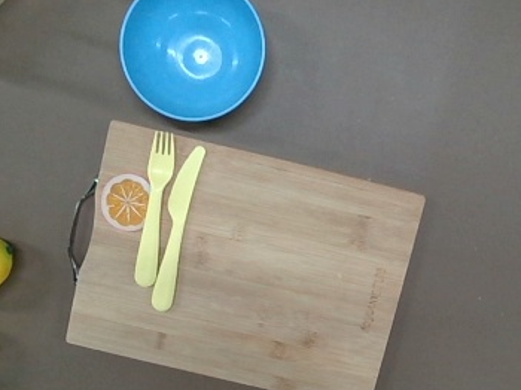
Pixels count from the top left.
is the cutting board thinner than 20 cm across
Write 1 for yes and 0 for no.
0
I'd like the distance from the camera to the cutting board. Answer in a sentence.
The cutting board sits 59.7 cm from the camera.
